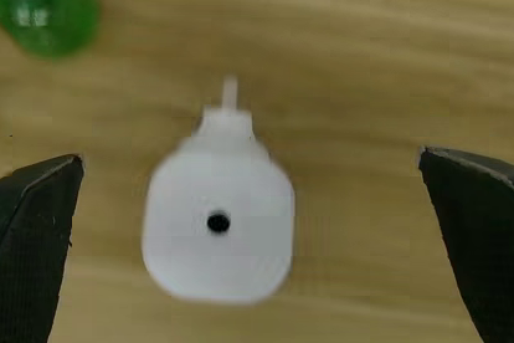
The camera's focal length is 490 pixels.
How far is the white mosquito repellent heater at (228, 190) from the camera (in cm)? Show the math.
Physical size ≈ 5.3 cm
Edges: (150, 185), (294, 195)
Apparent size = sqrt((294 - 150)^2 + (195 - 185)^2) = 144 px
Depth = focal length * physical size / apparent size = 490 * 5.3 / 144 = 18.0 cm
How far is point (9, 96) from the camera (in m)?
0.22
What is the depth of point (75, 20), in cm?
20.6
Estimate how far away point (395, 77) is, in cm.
23.9
